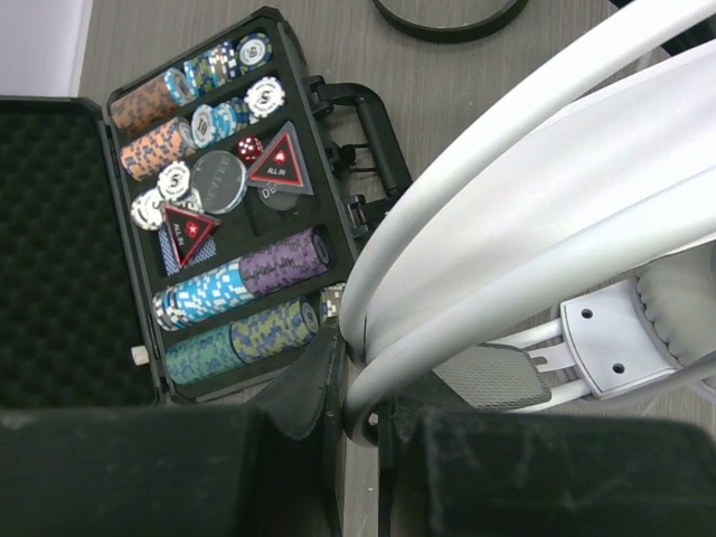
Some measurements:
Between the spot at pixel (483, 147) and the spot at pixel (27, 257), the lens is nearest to the spot at pixel (483, 147).
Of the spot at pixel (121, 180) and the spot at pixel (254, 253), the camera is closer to the spot at pixel (254, 253).
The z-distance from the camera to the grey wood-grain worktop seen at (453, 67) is 45 centimeters.
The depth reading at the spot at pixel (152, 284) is 46 centimeters.
